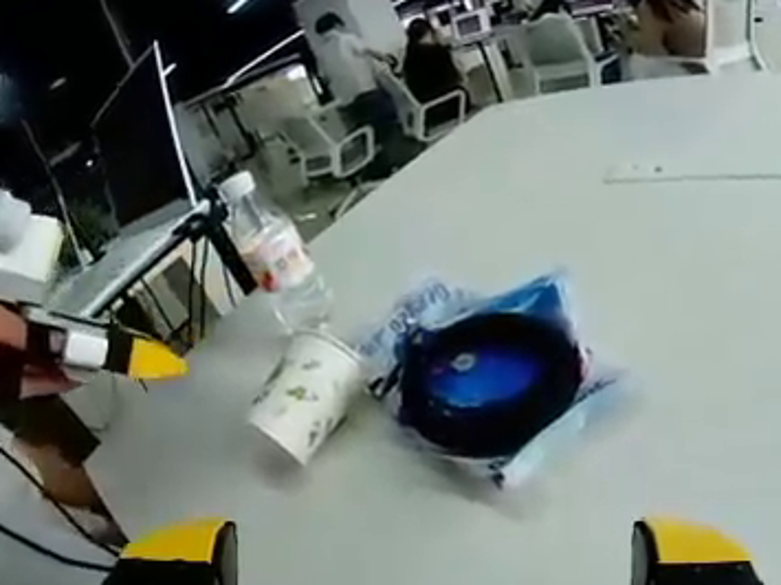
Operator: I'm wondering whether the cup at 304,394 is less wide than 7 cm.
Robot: Yes.
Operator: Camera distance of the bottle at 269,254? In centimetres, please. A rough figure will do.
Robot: The bottle at 269,254 has a depth from the camera of 40 cm.
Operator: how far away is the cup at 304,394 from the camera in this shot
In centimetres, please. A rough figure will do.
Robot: The range from the camera to the cup at 304,394 is 29 cm.
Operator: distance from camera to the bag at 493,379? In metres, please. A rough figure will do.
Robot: The z-distance from the camera to the bag at 493,379 is 0.28 m.
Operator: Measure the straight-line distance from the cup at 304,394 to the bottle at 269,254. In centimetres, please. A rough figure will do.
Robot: Measured in 3D, the distance from the cup at 304,394 to the bottle at 269,254 is 16 cm.
